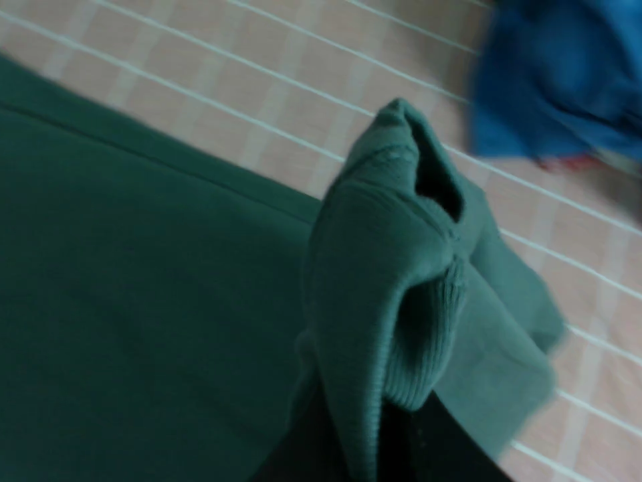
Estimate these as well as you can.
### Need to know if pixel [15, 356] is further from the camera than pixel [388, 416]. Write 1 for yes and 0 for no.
1

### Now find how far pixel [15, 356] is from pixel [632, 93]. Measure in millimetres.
366 mm

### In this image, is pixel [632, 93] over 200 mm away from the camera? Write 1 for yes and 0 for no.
1

